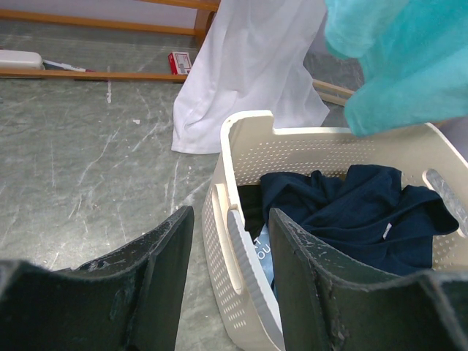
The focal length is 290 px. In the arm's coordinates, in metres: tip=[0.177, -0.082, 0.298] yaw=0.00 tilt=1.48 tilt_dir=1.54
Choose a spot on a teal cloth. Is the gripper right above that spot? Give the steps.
Teal cloth: at (408, 44)
Spot straight below the gripper: (168, 309)
Offset right in the picture ≈ 0.183 m
Offset up in the picture ≈ 0.218 m
Picture right, in the arm's axes = (cos(yaw), sin(yaw)) = (cos(0.00), sin(0.00)) = (1.000, 0.000)
Picture up, in the arm's axes = (-sin(yaw), cos(yaw)) = (0.000, 1.000)
Move = offset right · picture right + offset up · picture up = 0.183 · (1.000, 0.000) + 0.218 · (0.000, 1.000) = (0.183, 0.218) m
Target = tip + move = (0.177, -0.082) + (0.183, 0.218) = (0.360, 0.136) m
Distance to move = √(0.183² + 0.218²) = 0.285 m
Lined up (within 0.02 m)? 0.285 ≥ 0.02, so no
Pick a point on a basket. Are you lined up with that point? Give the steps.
Basket: at (256, 149)
Spot straight below the gripper: (168, 309)
Offset right in the picture ≈ 0.079 m
Offset up in the picture ≈ 0.188 m
Picture right, in the arm's axes = (cos(yaw), sin(yaw)) = (cos(0.00), sin(0.00)) = (1.000, 0.000)
Picture up, in the arm's axes = (-sin(yaw), cos(yaw)) = (0.000, 1.000)
Move = offset right · picture right + offset up · picture up = 0.079 · (1.000, 0.000) + 0.188 · (0.000, 1.000) = (0.079, 0.188) m
Target = tip + move = (0.177, -0.082) + (0.079, 0.188) = (0.256, 0.106) m
Distance to move = √(0.079² + 0.188²) = 0.204 m
Lined up (within 0.02 m)? 0.204 ≥ 0.02, so no
